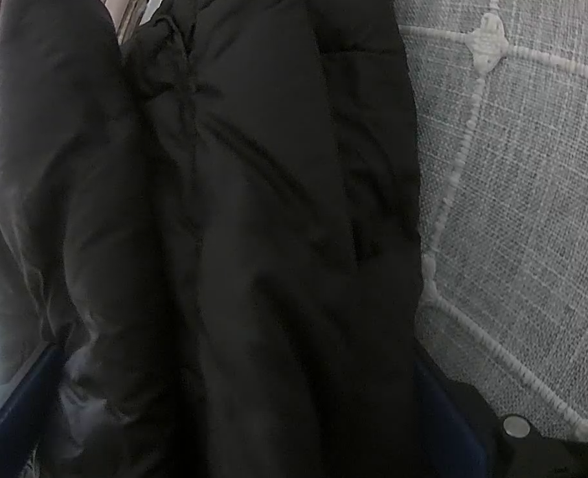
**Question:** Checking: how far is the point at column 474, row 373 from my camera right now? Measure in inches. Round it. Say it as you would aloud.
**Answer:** Four inches.

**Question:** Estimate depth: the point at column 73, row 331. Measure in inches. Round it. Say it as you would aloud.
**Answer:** Four inches.

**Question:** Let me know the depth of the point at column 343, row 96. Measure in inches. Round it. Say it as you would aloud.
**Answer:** Four inches.

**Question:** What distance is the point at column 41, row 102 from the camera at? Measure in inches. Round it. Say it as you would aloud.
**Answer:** Four inches.

